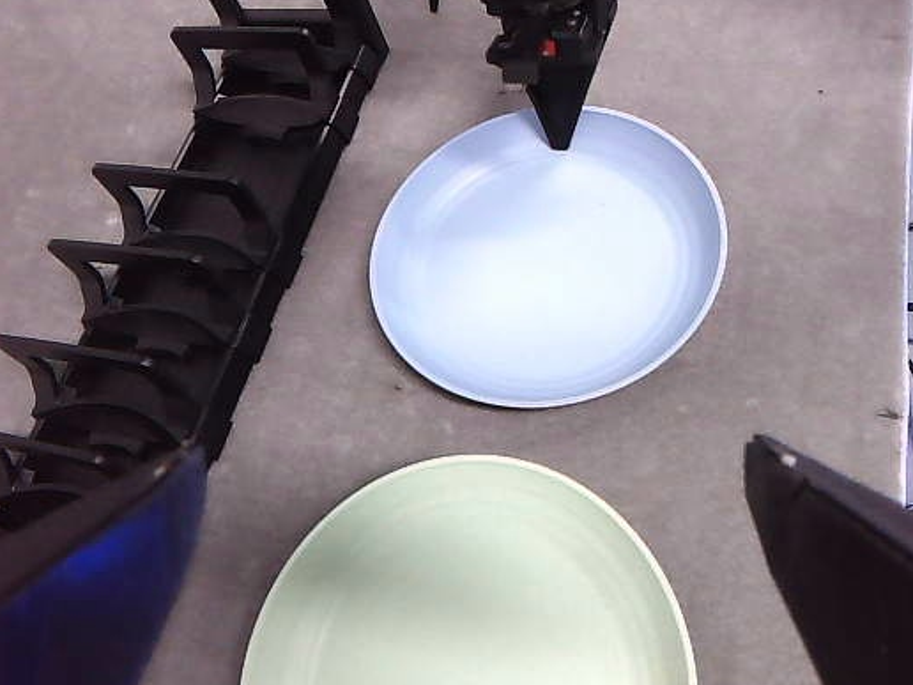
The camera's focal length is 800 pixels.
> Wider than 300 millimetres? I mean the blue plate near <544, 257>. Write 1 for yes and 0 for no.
0
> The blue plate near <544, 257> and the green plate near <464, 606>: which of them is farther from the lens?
blue plate
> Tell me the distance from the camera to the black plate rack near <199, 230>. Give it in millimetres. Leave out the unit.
513
